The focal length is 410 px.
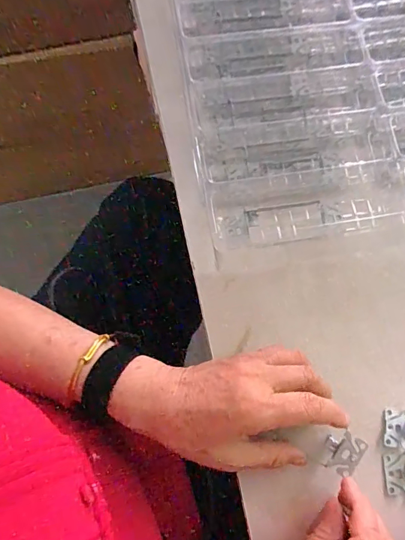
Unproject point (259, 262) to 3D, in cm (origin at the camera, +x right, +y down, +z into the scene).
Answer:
(5.5, -0.3, 38.2)

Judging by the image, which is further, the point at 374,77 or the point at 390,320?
the point at 374,77

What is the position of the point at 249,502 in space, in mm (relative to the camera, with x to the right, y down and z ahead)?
(38, 194, 307)

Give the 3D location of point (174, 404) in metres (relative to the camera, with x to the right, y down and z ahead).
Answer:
(-0.019, 0.100, 0.291)

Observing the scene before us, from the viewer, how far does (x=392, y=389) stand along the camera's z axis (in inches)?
12.92

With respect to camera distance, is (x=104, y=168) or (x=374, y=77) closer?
(x=104, y=168)

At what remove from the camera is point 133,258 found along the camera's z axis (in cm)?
43.7

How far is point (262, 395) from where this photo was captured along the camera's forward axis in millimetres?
278

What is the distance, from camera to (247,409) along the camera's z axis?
10.75 inches

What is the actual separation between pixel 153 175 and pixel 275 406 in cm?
22.7

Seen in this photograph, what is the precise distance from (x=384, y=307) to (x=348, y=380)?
0.081 metres

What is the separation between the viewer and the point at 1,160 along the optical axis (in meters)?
0.357

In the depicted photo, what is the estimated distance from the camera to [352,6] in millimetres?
446

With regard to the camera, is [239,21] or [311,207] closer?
[311,207]

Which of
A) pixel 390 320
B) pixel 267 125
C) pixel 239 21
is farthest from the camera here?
pixel 239 21

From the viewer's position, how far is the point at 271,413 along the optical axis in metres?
0.272

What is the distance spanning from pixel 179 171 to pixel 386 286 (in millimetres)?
226

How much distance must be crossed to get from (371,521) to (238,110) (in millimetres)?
374

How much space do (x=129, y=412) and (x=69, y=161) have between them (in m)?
0.205

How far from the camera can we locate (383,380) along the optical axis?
334 millimetres

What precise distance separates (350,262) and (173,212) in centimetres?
17.6

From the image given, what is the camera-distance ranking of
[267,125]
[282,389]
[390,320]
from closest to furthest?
[282,389]
[390,320]
[267,125]

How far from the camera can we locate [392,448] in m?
0.304
